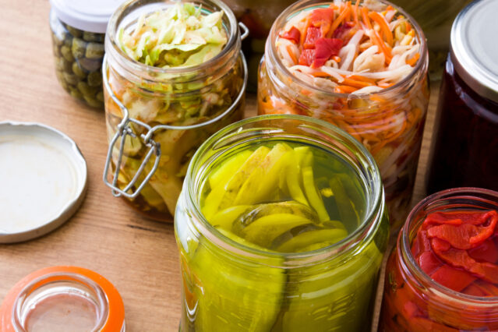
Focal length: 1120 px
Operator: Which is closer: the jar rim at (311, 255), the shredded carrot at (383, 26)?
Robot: Depth-wise, of the jar rim at (311, 255) and the shredded carrot at (383, 26), the nearer is the jar rim.
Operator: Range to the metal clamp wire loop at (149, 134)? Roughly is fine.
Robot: In this image, the depth of the metal clamp wire loop at (149, 134) is roughly 55 cm.
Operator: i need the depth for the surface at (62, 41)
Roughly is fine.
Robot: The surface at (62, 41) appears at a camera distance of 62 cm.
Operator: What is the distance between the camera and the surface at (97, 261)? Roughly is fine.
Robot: The z-distance from the camera to the surface at (97, 261) is 59 cm.
